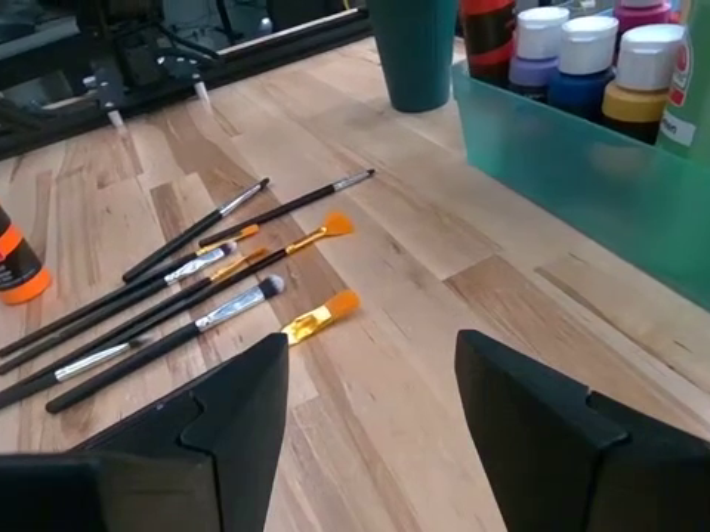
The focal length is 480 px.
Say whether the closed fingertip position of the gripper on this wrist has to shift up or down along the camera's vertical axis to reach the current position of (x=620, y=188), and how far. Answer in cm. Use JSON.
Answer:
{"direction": "up", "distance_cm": 5.6}

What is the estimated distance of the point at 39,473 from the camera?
3.3cm

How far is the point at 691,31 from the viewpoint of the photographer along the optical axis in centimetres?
18.9

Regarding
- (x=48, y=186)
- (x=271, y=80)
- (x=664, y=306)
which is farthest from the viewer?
(x=271, y=80)

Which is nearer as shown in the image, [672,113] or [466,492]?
[466,492]

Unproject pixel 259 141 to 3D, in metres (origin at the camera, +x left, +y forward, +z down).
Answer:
(0.091, 0.452, -0.119)

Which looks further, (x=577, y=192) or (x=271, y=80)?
(x=271, y=80)

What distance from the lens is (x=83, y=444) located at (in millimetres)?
214

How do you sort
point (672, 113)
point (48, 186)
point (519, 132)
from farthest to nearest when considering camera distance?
point (48, 186) > point (519, 132) > point (672, 113)

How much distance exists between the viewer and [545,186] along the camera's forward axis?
0.29m

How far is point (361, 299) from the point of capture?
26.3 cm

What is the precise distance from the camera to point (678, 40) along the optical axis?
0.21 metres

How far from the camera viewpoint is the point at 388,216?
1.052ft

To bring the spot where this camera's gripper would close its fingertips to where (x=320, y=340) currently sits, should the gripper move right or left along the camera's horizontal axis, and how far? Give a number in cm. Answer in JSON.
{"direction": "left", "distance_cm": 2.4}

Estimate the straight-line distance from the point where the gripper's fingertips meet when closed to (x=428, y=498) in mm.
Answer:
96

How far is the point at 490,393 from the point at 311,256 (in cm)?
22.1

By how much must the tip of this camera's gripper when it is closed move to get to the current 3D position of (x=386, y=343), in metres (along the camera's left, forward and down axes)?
(-0.009, 0.126, 0.019)

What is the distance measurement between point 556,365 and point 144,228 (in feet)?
0.98

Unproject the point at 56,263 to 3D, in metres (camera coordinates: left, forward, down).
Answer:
(0.220, 0.342, -0.002)

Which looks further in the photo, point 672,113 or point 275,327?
point 275,327

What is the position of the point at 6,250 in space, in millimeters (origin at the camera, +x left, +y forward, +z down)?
(220, 291, -10)

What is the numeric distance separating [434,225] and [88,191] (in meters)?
0.33

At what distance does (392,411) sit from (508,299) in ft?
0.28

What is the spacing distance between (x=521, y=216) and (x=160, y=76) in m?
0.49

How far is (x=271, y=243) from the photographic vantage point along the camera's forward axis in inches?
12.53

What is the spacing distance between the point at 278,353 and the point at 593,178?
21.7cm

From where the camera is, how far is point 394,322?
0.808 feet
